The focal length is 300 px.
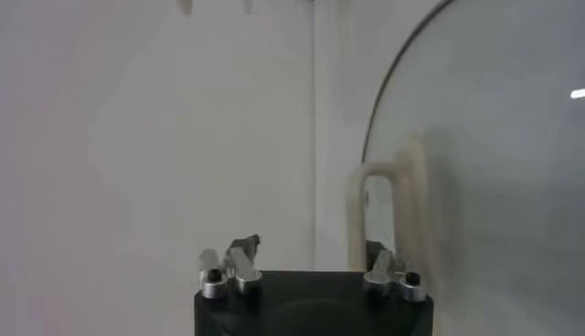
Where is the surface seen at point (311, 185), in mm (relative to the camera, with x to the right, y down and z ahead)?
(32, 31, 566)

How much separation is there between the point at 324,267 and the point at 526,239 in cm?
38.7

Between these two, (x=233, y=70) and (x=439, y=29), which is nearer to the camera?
(x=439, y=29)

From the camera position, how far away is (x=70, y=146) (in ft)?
1.702

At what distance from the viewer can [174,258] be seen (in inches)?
21.49

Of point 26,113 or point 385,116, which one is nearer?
point 385,116

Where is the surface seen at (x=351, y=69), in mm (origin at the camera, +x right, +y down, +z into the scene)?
(70, -121, 366)

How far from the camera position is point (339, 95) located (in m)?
0.409

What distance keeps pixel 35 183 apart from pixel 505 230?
0.666 m

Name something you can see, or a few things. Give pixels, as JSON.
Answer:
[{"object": "cream handle", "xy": [388, 205]}]

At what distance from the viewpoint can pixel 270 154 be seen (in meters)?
0.556

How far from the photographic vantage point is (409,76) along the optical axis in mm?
244

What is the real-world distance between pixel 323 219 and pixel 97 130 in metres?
0.423

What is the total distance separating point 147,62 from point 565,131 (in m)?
0.573

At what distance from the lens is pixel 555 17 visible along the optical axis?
0.133 m

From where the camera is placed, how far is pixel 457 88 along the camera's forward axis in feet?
0.627

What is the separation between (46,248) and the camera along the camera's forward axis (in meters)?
0.522

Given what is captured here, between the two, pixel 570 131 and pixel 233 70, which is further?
pixel 233 70
